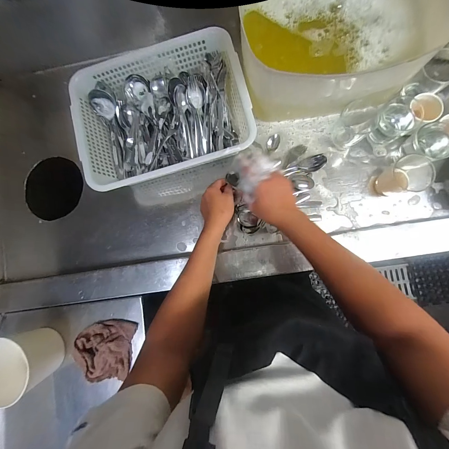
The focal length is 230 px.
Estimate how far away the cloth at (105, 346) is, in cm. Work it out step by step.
Edge pixels: (72, 351), (132, 351)
Real size ~ 14.1 cm
Size in pixels = 132 - 72 = 60 px
Depth = focal length * real size / size in pixels = 230 * 14.1 / 60 = 54.0 cm
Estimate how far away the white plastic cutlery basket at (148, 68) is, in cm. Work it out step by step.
Edge pixels: (74, 132), (245, 82)
Real size ~ 42.4 cm
Size in pixels = sqrt((245 - 74)**2 + (132 - 82)**2) = 178 px
Depth = focal length * real size / size in pixels = 230 * 42.4 / 178 = 54.8 cm
